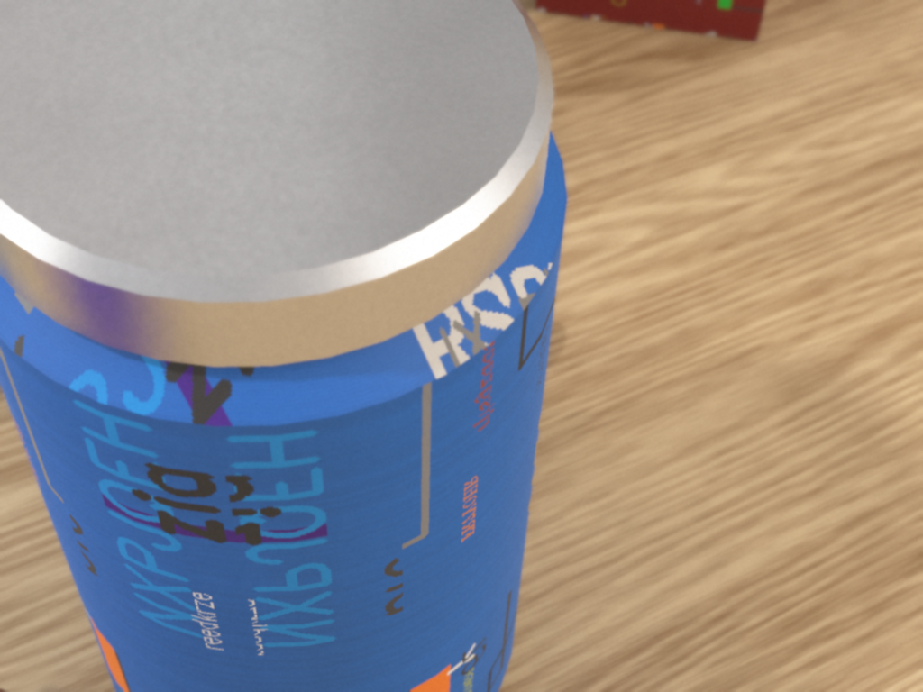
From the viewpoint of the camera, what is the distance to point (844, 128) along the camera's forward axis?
382 millimetres

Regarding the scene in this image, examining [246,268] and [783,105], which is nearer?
[246,268]

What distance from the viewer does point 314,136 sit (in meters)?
0.16

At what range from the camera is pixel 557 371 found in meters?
0.32

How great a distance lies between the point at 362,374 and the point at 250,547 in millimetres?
34

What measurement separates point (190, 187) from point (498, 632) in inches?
4.60

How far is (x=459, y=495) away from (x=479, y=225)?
0.156 feet

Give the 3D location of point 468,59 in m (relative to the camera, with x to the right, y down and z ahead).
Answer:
(0.001, -0.036, 0.171)

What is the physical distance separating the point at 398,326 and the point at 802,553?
16.5 cm

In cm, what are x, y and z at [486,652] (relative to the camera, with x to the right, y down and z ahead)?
(0.4, 5.4, 24.0)

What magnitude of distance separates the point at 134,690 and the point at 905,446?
0.18m

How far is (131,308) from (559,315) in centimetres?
19.5

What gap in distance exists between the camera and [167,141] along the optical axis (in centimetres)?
16.0

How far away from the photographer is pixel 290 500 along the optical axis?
0.561 ft

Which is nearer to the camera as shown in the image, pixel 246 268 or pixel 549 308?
pixel 246 268

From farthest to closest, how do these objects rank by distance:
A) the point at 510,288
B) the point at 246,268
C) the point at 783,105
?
the point at 783,105
the point at 510,288
the point at 246,268

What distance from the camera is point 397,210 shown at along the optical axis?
0.15 metres

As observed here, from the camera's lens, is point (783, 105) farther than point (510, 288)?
Yes

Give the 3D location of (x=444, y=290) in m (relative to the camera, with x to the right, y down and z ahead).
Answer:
(-0.002, -0.006, 0.159)

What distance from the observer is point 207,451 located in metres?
0.16

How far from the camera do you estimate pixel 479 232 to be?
0.16 metres

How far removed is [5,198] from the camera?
0.15 metres

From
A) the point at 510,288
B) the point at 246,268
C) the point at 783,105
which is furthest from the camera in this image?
the point at 783,105
